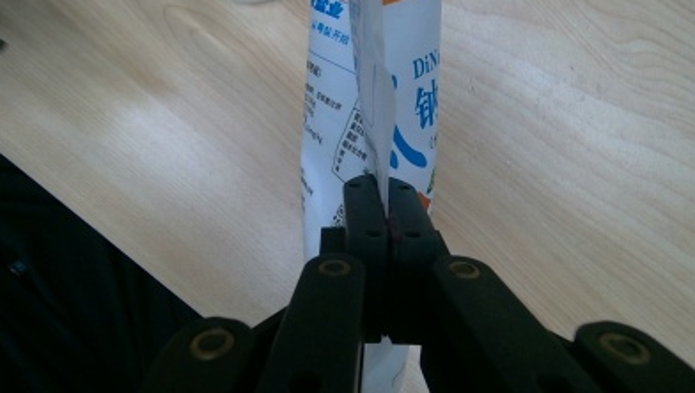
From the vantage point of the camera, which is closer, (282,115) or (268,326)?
(268,326)

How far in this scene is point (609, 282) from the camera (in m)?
0.228

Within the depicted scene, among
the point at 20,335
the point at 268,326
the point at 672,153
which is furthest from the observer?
the point at 20,335

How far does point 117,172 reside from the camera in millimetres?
240

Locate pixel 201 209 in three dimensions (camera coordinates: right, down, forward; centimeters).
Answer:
(-9.1, 0.8, 23.9)

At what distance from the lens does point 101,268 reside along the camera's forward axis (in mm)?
295

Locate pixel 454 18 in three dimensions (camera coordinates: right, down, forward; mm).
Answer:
(61, -101, 218)

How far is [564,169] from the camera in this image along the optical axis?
22.3 centimetres

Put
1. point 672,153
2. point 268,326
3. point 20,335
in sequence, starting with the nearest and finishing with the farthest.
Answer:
point 268,326 < point 672,153 < point 20,335

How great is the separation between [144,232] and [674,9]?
33.4 cm

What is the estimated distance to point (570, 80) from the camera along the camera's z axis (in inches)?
8.59

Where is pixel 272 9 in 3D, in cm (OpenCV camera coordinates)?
(-4.4, -11.0, 22.4)

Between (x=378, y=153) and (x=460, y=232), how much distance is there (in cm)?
14.2

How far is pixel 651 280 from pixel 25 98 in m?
0.397

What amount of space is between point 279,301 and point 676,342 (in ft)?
0.783

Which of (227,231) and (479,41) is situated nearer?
(479,41)

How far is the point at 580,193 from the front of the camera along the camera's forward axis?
0.224 m

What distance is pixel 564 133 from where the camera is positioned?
0.221 meters

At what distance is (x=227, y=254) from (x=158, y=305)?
11.3 cm

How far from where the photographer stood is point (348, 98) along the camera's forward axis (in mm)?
131

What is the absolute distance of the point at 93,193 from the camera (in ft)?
0.794

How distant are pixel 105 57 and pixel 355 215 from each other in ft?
0.738
